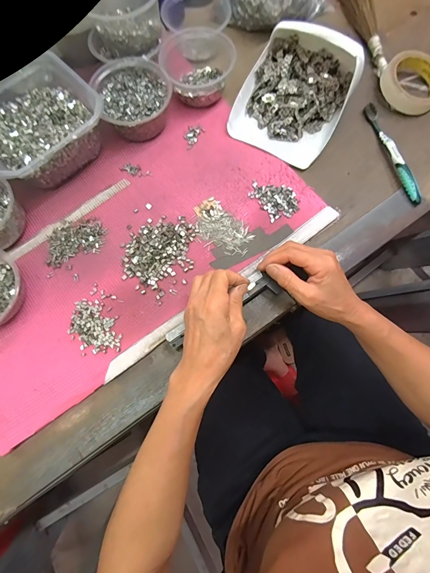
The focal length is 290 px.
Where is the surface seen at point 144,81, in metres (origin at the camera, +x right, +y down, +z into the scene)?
(-0.107, -0.310, 0.439)

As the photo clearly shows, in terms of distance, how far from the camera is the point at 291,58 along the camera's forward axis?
43.3 centimetres

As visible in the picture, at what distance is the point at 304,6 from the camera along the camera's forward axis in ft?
1.651

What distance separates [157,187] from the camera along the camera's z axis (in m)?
0.436

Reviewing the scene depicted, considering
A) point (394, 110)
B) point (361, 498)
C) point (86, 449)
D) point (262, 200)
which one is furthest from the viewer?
point (394, 110)

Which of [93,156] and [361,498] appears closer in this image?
[361,498]

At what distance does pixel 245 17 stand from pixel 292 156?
0.286 m

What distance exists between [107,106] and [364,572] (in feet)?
1.927

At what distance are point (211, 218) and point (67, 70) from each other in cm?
28.7

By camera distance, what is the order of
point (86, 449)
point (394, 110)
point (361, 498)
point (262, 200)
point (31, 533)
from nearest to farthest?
point (361, 498), point (86, 449), point (262, 200), point (394, 110), point (31, 533)

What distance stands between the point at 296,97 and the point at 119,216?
318 millimetres

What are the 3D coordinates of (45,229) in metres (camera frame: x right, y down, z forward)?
(-0.248, -0.083, 0.423)

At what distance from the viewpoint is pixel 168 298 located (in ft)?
1.272

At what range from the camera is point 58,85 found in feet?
1.433

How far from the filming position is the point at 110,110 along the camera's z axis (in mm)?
426

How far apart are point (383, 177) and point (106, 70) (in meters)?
0.446

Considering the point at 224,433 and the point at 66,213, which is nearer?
the point at 66,213

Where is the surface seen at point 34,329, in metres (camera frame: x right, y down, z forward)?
(-0.238, 0.057, 0.382)

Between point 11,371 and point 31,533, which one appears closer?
point 11,371

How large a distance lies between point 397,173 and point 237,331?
34.4 cm

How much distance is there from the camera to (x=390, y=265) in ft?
3.463

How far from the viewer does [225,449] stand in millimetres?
526

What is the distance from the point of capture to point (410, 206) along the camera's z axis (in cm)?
41.8
